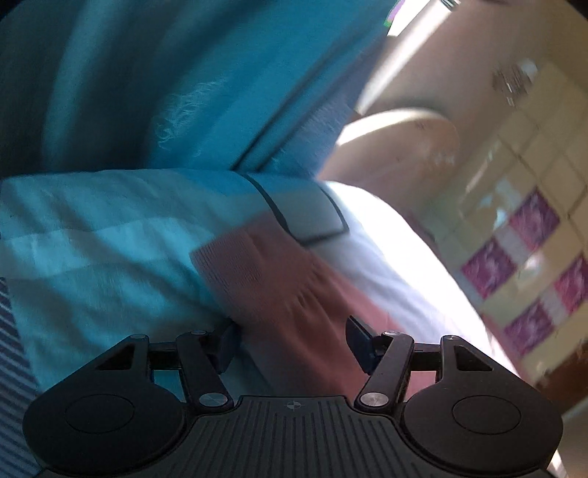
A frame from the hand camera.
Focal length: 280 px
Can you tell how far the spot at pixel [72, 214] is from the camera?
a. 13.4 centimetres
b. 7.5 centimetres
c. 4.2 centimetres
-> a. 13.4 centimetres
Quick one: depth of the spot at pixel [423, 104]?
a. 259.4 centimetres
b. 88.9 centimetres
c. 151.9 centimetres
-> b. 88.9 centimetres
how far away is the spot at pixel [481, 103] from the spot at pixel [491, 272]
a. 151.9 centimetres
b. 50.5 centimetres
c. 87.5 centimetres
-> a. 151.9 centimetres
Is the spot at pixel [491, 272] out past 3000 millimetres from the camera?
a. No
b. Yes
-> a. No
